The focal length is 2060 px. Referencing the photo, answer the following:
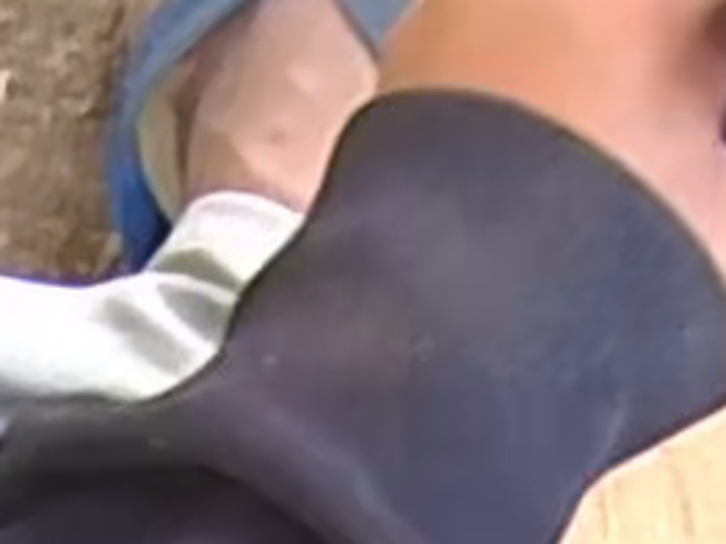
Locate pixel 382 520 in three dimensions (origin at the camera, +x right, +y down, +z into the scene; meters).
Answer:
(0.003, 0.033, 0.273)

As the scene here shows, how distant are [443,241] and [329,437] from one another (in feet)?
0.127

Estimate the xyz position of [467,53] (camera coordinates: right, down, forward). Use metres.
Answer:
(0.017, -0.035, 0.327)

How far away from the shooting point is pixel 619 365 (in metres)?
0.304

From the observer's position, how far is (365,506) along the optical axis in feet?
0.893

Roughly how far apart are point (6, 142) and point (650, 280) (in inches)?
12.39

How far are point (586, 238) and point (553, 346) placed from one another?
19mm

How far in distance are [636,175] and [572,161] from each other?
0.010 meters

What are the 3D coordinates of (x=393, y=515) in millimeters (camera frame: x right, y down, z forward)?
(4, 32, 273)

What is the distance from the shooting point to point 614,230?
0.309m

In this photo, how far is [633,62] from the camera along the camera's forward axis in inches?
12.48

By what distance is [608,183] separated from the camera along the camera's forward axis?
0.312 m

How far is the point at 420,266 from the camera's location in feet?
0.969

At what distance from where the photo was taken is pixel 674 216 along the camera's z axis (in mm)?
313

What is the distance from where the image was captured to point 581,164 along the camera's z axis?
31.2 centimetres

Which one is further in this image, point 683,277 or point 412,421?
point 683,277

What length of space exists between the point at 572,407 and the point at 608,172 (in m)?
0.039

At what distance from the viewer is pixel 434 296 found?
29.3 centimetres

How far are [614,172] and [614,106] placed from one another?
0.034 ft
